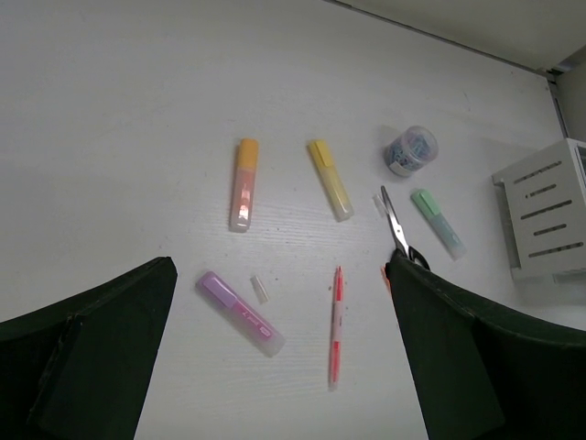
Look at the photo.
If you crop this photo from the bottom edge upward, is the orange highlighter at (241, 213) the last of the two to be cut away, compared with the purple highlighter at (234, 307)?
A. no
B. yes
Answer: B
Viewed in portrait after a clockwise quarter-turn, does the scissors lie toward the top or bottom?
A. bottom
B. top
Answer: A
Once the image is turned upside down by a half-turn rotation, is the purple highlighter at (234, 307) on the right or left of the green highlighter at (422, 197)?
A. left
B. right
Answer: B
Reading the picture upward from its lower edge, which comes last, the purple highlighter at (234, 307) or the orange highlighter at (241, 213)?
A. the purple highlighter
B. the orange highlighter
Answer: B
If the image were wrongly displayed as its mirror image, which way would one look from the green highlighter at (422, 197) to find the yellow highlighter at (318, 147), right or left?
A. left
B. right
Answer: B
To swap the orange highlighter at (241, 213) and the scissors, which way should someone at the camera slide the orange highlighter at (241, 213), left or right?
A. left
B. right
Answer: B
